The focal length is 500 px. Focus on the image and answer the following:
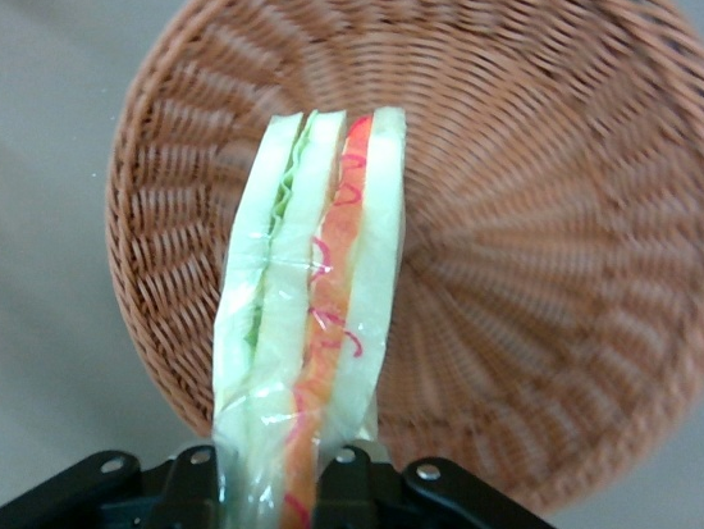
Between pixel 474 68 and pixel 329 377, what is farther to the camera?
pixel 474 68

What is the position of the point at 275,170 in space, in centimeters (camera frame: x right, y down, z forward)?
(-2.5, -3.0, 15.9)

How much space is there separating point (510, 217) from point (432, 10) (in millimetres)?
107

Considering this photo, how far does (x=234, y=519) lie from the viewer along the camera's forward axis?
0.11 meters

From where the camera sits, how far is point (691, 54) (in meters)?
0.19

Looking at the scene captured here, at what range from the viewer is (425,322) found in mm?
274

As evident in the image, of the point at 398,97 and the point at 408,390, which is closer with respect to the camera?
the point at 398,97

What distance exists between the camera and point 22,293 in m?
0.34

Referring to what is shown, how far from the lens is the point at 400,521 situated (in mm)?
108

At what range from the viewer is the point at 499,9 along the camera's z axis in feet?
0.73

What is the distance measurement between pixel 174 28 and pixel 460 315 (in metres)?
0.20

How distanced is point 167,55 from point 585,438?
265mm

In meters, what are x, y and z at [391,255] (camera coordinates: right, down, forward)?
(0.011, -0.003, 0.147)

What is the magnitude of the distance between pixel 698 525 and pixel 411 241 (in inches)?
8.80

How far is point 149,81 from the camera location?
0.760 feet

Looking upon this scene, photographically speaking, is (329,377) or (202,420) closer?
(329,377)

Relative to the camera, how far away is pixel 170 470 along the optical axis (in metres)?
0.11

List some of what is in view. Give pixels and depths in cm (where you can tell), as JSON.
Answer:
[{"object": "basket", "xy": [561, 264], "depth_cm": 25.1}, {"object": "clear-wrapped sandwich", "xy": [312, 327]}]
